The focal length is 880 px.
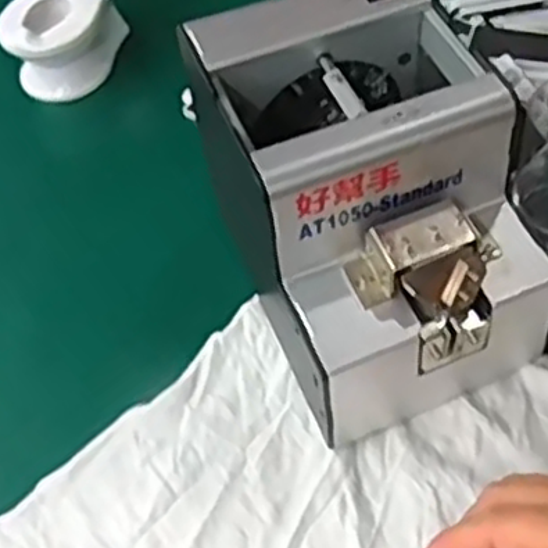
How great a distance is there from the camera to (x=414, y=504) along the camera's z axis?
1.417ft

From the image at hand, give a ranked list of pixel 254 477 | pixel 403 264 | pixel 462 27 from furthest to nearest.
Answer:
pixel 462 27 > pixel 254 477 > pixel 403 264

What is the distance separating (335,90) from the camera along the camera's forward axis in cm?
41.9

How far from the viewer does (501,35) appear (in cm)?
53.8

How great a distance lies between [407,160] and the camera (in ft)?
1.268

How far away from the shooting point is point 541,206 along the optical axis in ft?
1.606

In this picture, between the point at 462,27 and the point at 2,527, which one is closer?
the point at 2,527

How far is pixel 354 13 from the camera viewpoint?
429mm

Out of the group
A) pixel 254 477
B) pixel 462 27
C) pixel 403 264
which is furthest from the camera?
pixel 462 27

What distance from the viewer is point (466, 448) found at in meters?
0.443

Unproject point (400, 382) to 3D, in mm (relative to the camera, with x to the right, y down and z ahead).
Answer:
(66, 56, 455)

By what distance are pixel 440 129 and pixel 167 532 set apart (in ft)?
0.756

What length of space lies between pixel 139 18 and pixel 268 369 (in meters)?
0.360

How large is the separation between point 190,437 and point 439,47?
23.5 cm

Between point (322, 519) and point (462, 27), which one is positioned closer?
point (322, 519)

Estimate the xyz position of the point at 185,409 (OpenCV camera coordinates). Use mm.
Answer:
(-45, 70, 472)

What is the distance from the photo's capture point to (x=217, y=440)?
0.460 m

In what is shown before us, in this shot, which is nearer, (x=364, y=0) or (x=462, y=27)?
(x=364, y=0)

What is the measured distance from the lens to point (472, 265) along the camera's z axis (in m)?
0.398

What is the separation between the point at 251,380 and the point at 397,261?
124mm

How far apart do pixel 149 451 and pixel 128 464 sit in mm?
11

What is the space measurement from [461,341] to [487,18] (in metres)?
0.254

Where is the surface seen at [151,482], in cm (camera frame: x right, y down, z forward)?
(-5.9, 10.2, 45.3)
